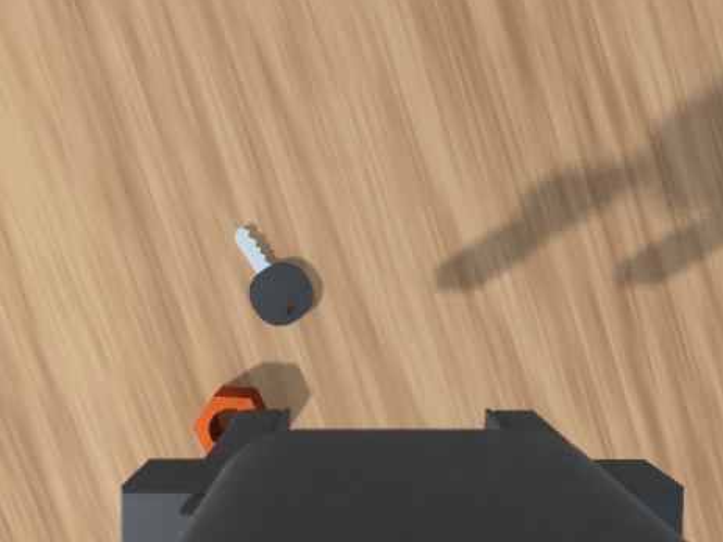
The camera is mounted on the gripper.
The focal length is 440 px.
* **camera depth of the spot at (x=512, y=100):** 0.190 metres
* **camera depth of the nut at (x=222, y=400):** 0.178 metres
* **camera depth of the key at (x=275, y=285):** 0.186 metres
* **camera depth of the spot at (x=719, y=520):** 0.206 metres
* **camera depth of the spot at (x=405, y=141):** 0.189 metres
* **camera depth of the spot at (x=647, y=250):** 0.197 metres
